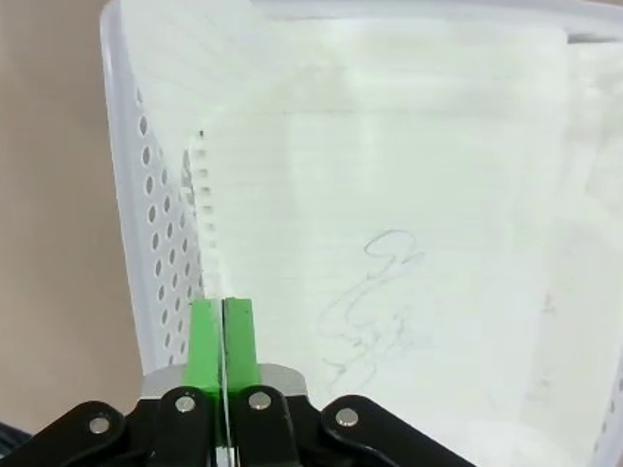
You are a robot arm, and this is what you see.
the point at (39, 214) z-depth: 0.29 m.
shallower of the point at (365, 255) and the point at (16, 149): The point at (365, 255).
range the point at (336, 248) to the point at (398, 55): 0.08 m.
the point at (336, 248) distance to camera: 0.23 m.
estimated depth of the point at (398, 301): 0.23 m.
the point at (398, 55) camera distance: 0.18 m.
